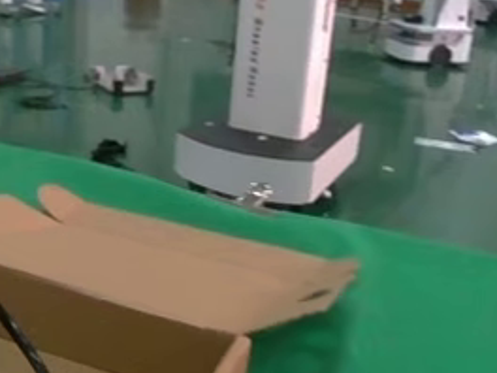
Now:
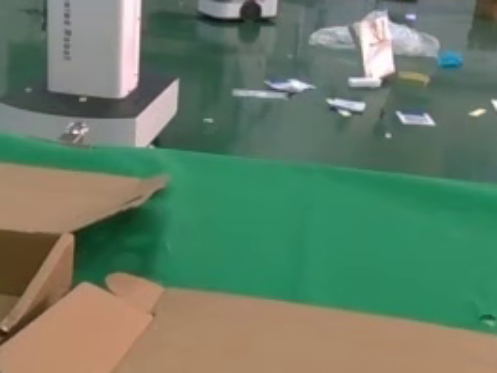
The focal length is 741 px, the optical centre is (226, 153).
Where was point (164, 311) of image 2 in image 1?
out of view
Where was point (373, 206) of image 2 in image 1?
out of view
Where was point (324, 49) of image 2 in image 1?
out of view
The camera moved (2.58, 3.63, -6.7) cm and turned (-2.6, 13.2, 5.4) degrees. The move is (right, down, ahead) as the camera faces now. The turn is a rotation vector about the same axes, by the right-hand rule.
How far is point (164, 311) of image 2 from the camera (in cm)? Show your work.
Same point in image 1: out of view, so can't triangulate
Depth by eye: about 48.5 cm
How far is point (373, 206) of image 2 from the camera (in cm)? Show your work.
Same point in image 1: out of view, so can't triangulate
Depth by eye: about 69.8 cm
